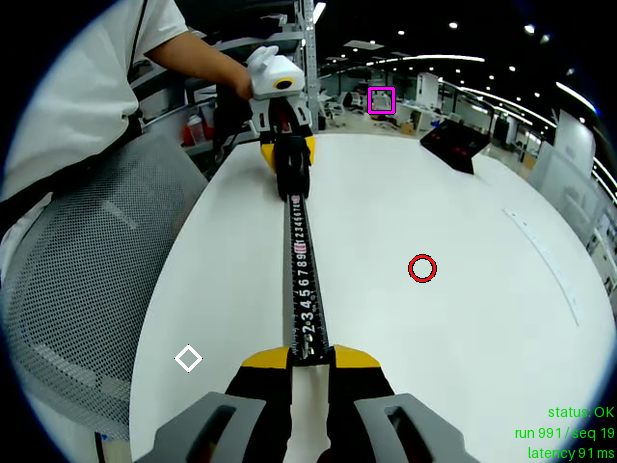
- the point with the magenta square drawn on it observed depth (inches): 161
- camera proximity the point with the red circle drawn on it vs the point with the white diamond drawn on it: point with the white diamond drawn on it
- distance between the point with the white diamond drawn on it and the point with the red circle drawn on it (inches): 9
